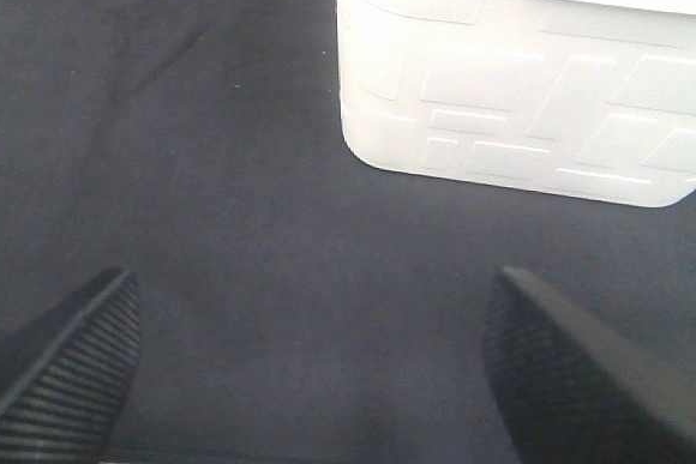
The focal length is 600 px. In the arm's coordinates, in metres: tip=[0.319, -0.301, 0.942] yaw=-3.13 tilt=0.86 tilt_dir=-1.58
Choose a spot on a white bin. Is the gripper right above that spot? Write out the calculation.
White bin: pixel (519, 20)
Spot straight below the gripper: (293, 414)
Error right in the picture ≈ 0.086 m
Error up in the picture ≈ 0.131 m
Picture right, in the arm's axes = (cos(yaw), sin(yaw)) = (cos(-3.13), sin(-3.13)) = (-1.000, -0.012)
Picture up, in the arm's axes = (-sin(yaw), cos(yaw)) = (0.012, -1.000)
Move = error right * picture right + error up * picture up = 0.086 * (-1.000, -0.012) + 0.131 * (0.012, -1.000) = (-0.084, -0.132) m
New position = tip + move = (0.319, -0.301) + (-0.084, -0.132) = (0.235, -0.433) m
Length of the move = sqrt((-0.084)^2 + (-0.132)^2) = 0.156 m
Lined up (within 0.02 m)? 0.156 >= 0.02, so no
